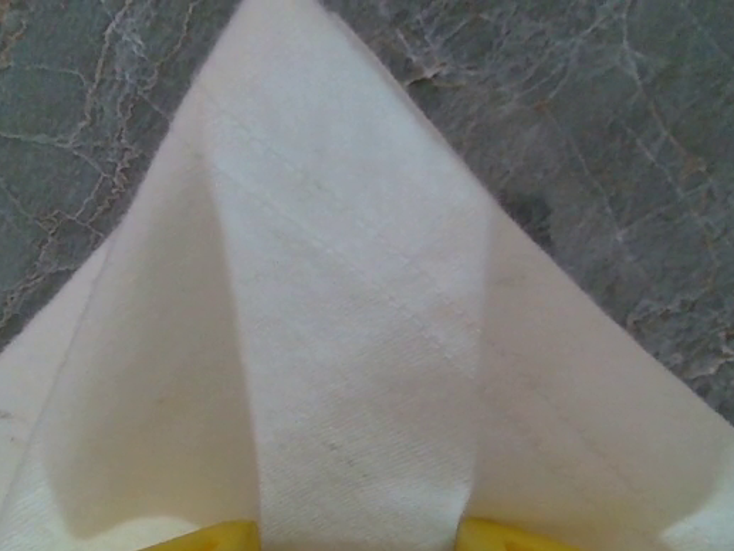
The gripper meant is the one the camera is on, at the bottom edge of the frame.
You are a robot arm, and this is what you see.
Along the approach axis only, how far from the fingertips to the white cloth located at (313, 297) (millimetres)?
Estimated 17 millimeters.
what's the in-plane offset to the white cloth from the tool tip's line
[millimetres]
8 millimeters left and 38 millimeters up in the gripper's own frame.
